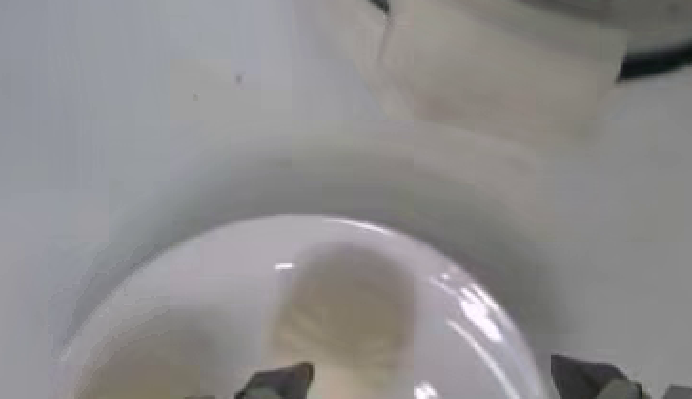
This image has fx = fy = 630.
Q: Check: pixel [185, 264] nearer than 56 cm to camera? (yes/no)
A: yes
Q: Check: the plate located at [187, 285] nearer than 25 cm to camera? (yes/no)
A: no
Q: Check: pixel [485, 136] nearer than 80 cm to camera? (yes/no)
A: yes
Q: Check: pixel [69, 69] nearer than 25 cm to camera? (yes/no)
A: no
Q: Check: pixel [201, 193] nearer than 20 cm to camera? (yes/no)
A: no
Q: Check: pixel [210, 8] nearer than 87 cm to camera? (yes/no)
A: yes
